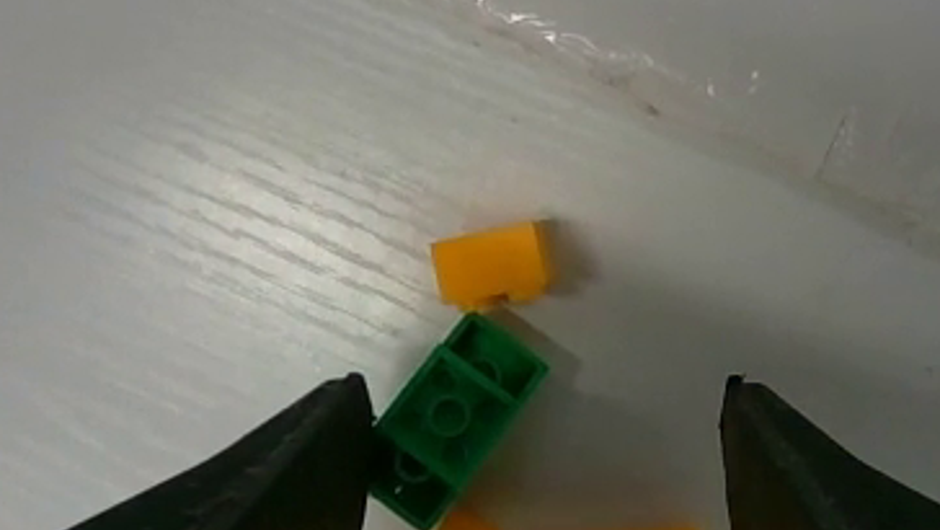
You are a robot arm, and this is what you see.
In camera coordinates, the dark green lego seen at [481, 376] has a depth of 15.3 cm.
The z-distance from the camera to the orange lego seen at [504, 265] is 15.3 cm.
The span of the orange lego seen at [504, 265] from edge to edge is 1.0 cm.
To fit around the dark green lego seen at [481, 376], the fingers should spread 1.6 cm.
